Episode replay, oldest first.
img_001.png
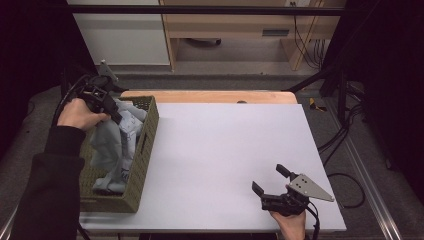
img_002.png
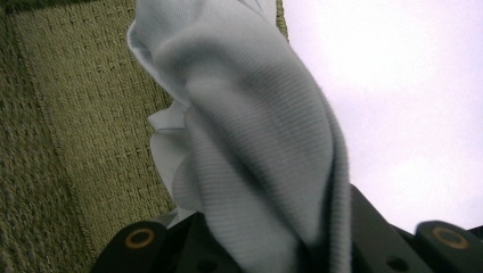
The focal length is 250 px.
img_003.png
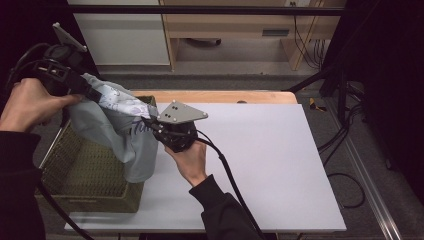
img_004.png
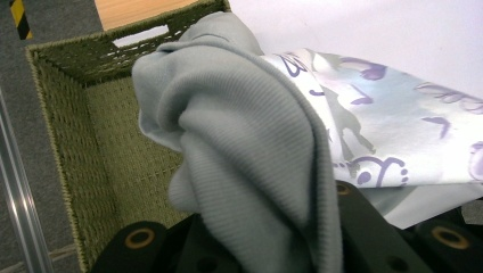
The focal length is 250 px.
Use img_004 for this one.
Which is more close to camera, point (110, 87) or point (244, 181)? Point (244, 181)
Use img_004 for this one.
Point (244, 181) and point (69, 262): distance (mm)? 1282 millimetres
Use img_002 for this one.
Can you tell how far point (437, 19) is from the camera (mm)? 306 millimetres
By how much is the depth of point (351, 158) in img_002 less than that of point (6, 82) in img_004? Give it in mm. 751 millimetres
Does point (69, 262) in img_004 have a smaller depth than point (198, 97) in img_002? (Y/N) N
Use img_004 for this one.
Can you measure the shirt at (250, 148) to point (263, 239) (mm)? 24 millimetres
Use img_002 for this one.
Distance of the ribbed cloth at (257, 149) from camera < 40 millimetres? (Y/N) N
